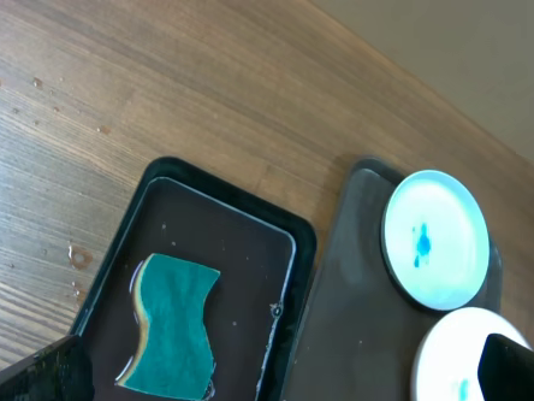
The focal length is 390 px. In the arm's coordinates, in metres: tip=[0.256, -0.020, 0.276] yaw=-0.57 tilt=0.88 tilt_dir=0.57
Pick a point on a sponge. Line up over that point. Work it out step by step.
Sponge: pixel (168, 372)
Spot straight below the gripper: (138, 347)
Offset right in the picture ~ 0.025 m
Offset up in the picture ~ -0.018 m
Picture right, in the arm's axes = (cos(yaw), sin(yaw)) = (cos(-0.57), sin(-0.57)) = (0.842, -0.540)
Picture up, in the arm's axes = (-sin(yaw), cos(yaw)) = (0.540, 0.842)
Move = offset right * picture right + offset up * picture up = 0.025 * (0.842, -0.540) + (-0.018) * (0.540, 0.842) = (0.011, -0.029) m
New position = tip + move = (0.256, -0.020) + (0.011, -0.029) = (0.267, -0.049) m
Distance to move = sqrt(0.011**2 + (-0.029)**2) = 0.031 m
Already lined up (within 0.02 m)? 0.031 >= 0.02, so no
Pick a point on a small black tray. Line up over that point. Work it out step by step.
Small black tray: pixel (195, 220)
Spot straight below the gripper: (138, 347)
Offset right in the picture ~ 0.042 m
Offset up in the picture ~ 0.122 m
Picture right, in the arm's axes = (cos(yaw), sin(yaw)) = (cos(-0.57), sin(-0.57)) = (0.842, -0.540)
Picture up, in the arm's axes = (-sin(yaw), cos(yaw)) = (0.540, 0.842)
Move = offset right * picture right + offset up * picture up = 0.042 * (0.842, -0.540) + 0.122 * (0.540, 0.842) = (0.101, 0.080) m
New position = tip + move = (0.256, -0.020) + (0.101, 0.080) = (0.357, 0.060) m
Distance to move = sqrt(0.101**2 + 0.080**2) = 0.129 m
Already lined up (within 0.02 m)? 0.129 >= 0.02, so no
